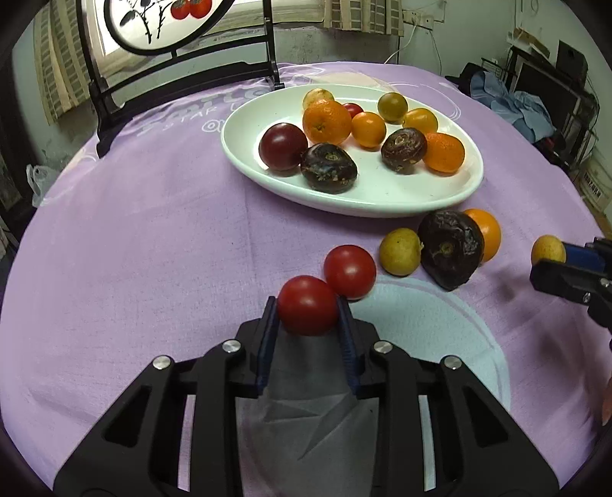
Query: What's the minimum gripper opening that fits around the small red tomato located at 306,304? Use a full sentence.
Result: The small red tomato located at 306,304 is roughly 2.8 cm across.
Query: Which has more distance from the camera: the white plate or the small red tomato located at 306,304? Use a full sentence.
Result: Given the small red tomato located at 306,304 and the white plate, the farther one from the lens is the white plate.
